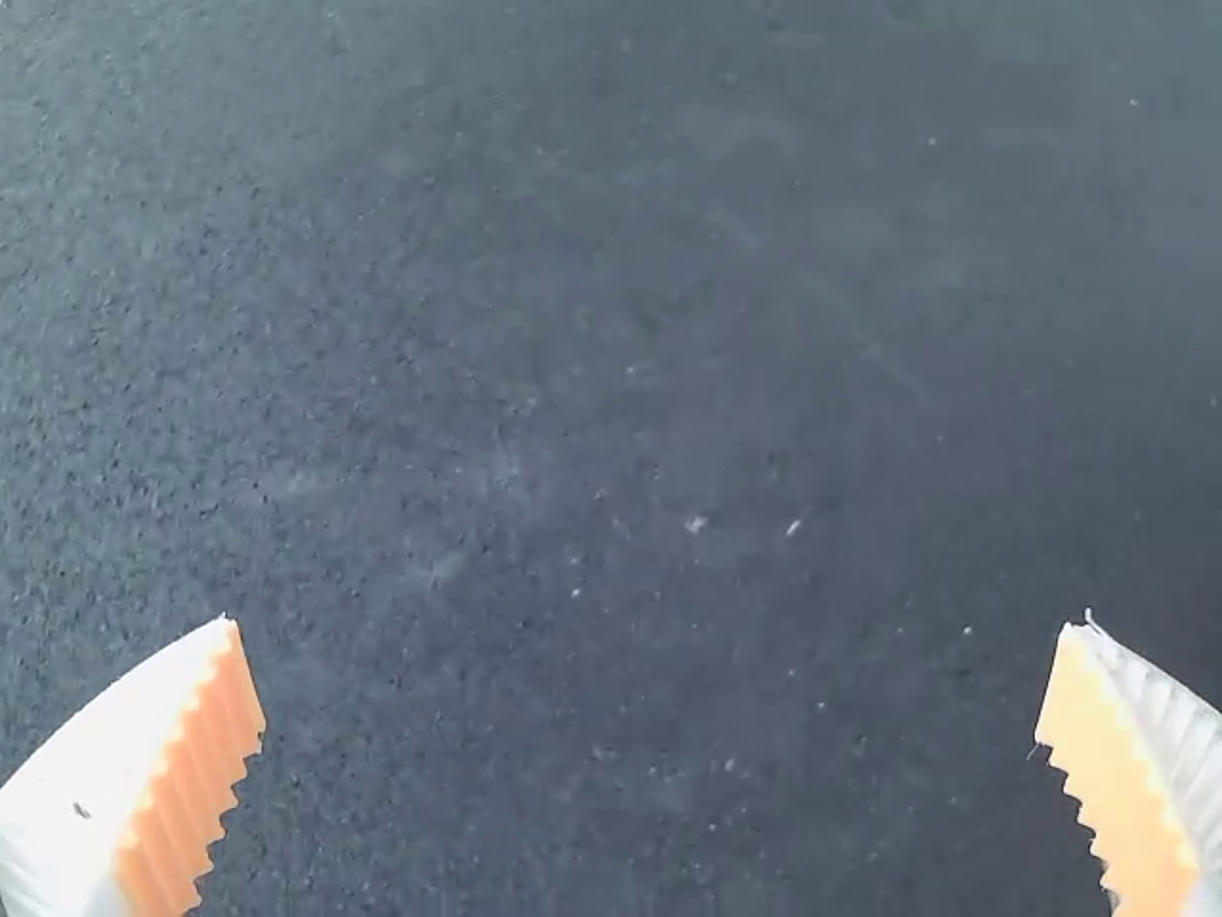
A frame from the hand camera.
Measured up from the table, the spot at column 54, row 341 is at 0.000 m.
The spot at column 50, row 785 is 0.160 m above the table.
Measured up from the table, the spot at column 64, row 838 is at 0.165 m.
